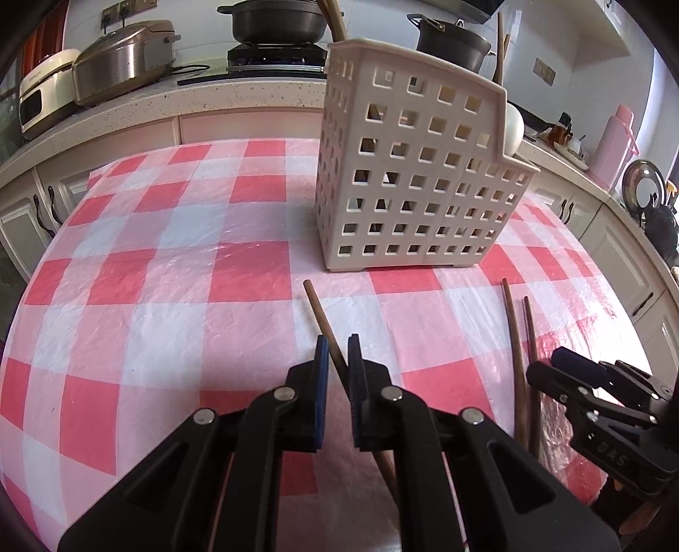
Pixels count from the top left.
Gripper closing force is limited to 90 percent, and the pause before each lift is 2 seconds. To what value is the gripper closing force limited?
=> The gripper closing force is limited to 90 percent.
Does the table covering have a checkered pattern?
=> Yes, the table covering has a checkered pattern.
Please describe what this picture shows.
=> The picture shows a robotic gripper over a table with a red and white checkered covering, on which brown sticks resembling chopsticks and a perforated basket rest, with a kitchen counter in the background.
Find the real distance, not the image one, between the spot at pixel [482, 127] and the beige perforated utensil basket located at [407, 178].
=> 0.055 m
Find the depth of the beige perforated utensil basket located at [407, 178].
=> 0.133 m
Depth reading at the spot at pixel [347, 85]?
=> 0.098 m
